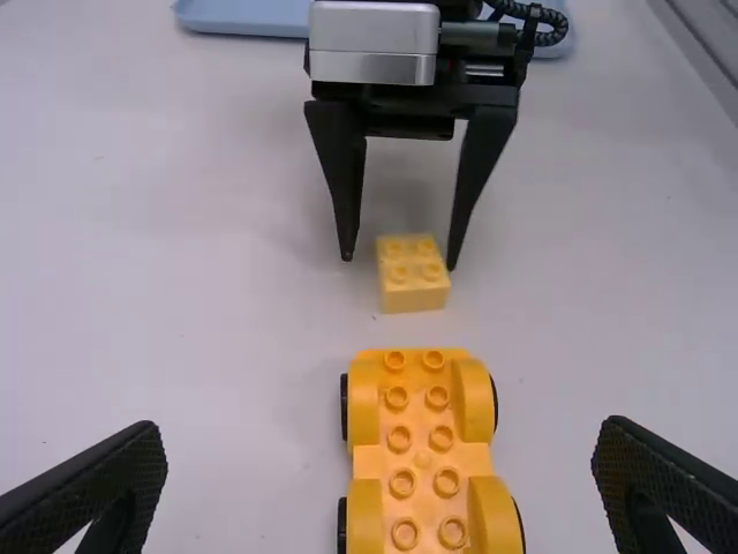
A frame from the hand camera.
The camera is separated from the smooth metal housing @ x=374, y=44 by 15.1 centimeters.
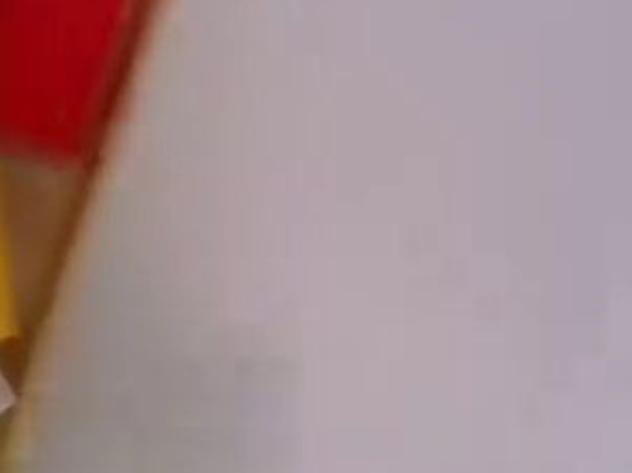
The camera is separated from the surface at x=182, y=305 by 17.7 centimeters.
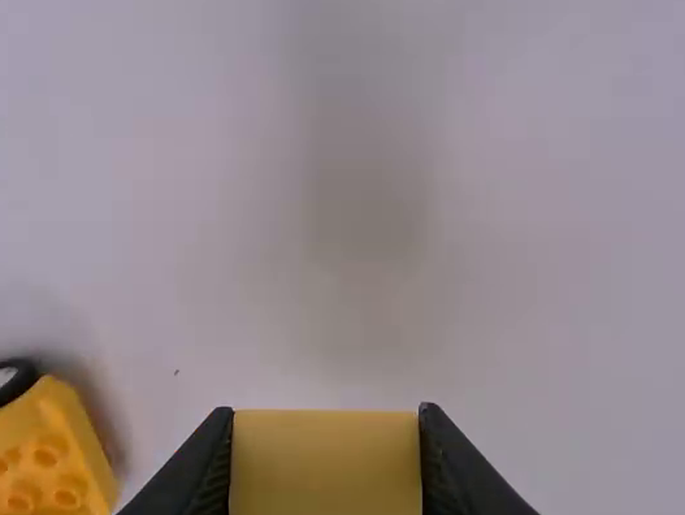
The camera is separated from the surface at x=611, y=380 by 16.5 centimeters.
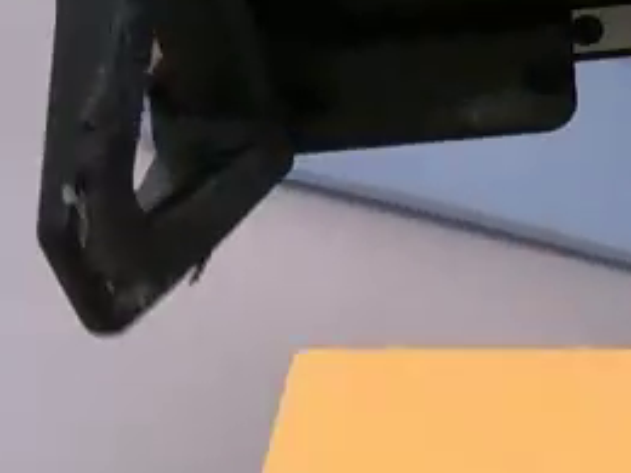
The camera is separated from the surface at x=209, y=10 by 14.3 centimeters.
